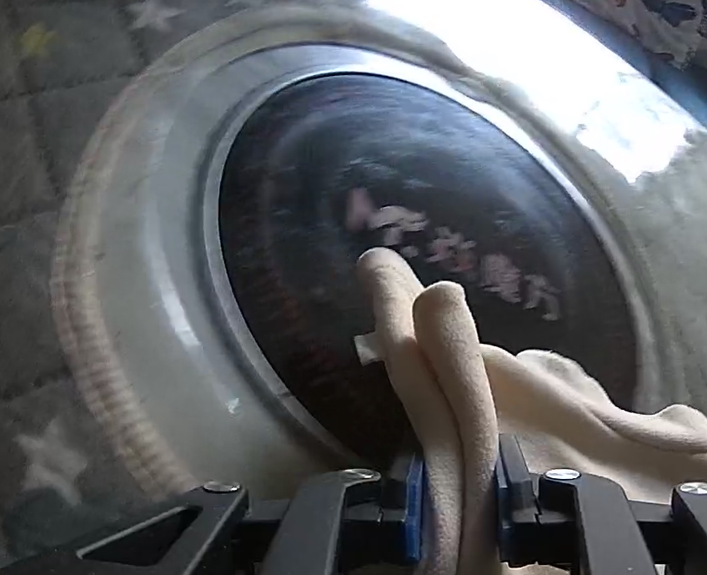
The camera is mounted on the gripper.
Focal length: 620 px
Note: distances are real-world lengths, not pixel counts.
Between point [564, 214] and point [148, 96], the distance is 9 inches.
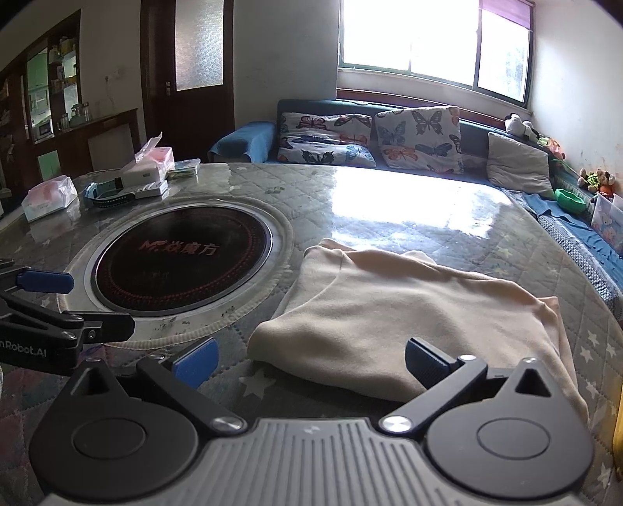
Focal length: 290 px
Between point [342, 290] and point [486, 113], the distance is 116 inches.
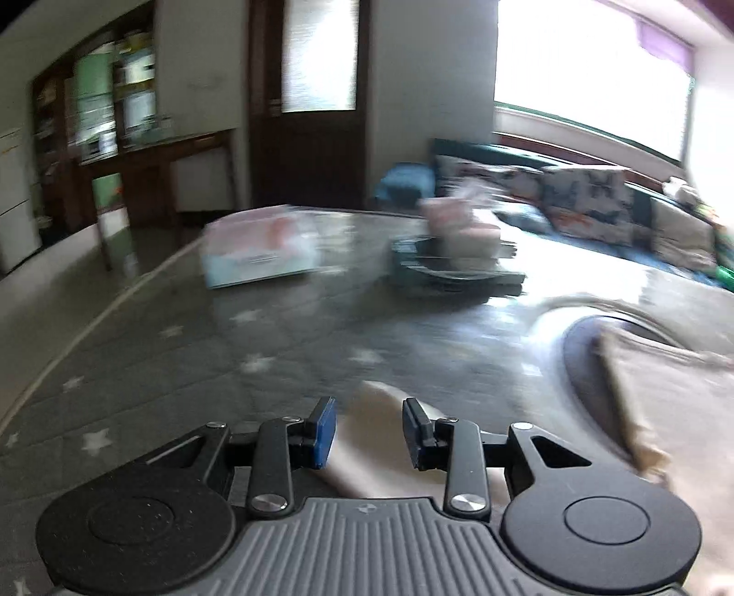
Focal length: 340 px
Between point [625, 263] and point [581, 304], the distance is 10 inches.
